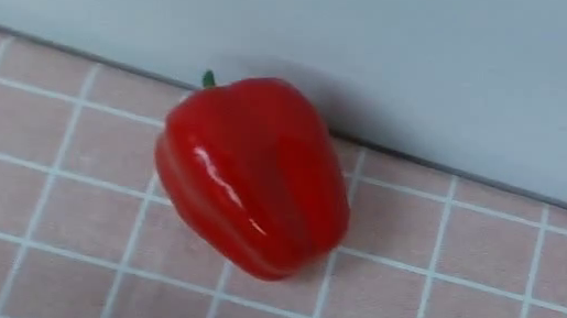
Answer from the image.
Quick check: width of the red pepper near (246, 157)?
Approx. 3.6 inches
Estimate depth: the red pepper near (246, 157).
Approx. 16.7 inches
